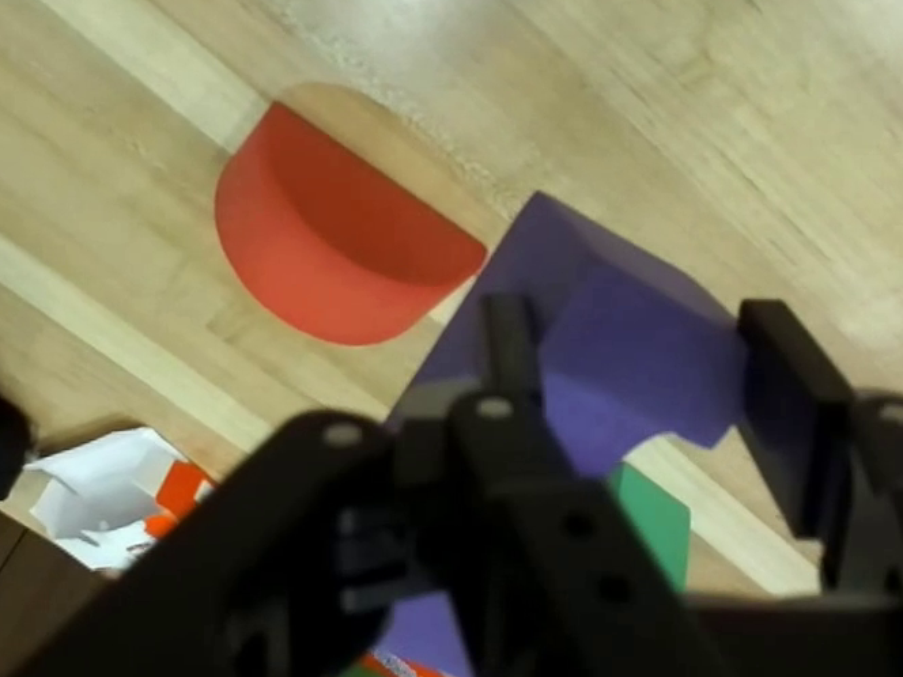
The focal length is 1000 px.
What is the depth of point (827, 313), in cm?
29.6
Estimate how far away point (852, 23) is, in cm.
23.6
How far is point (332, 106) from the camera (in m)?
0.29
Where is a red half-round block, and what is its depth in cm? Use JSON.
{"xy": [347, 256], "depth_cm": 27.4}
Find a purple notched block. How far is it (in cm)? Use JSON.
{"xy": [643, 354], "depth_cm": 16.1}
